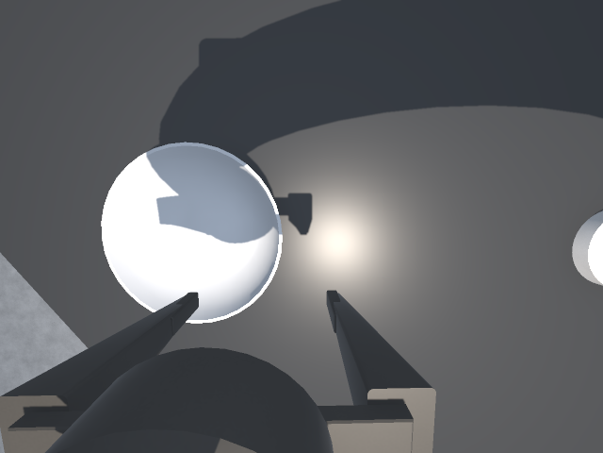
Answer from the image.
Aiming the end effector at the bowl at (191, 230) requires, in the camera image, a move up.
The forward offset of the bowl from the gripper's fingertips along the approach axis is 137 mm.
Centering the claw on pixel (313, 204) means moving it 41 mm right and 57 mm up.
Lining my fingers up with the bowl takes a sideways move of 101 mm left.
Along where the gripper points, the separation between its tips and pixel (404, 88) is 131 mm.
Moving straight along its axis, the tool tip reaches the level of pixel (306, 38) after 136 mm.
